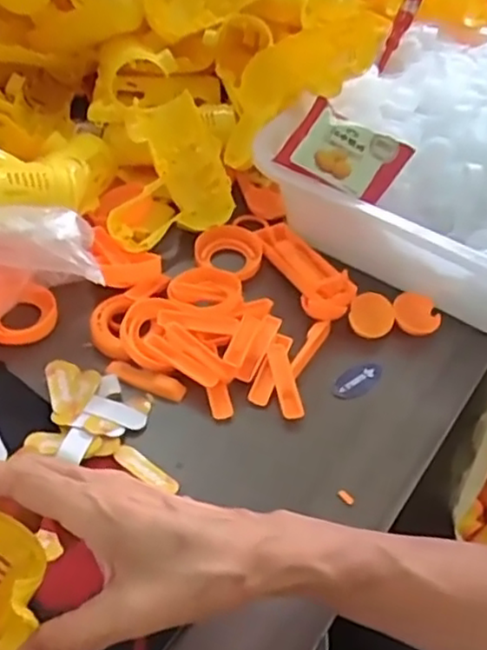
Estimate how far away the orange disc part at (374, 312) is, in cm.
52.3
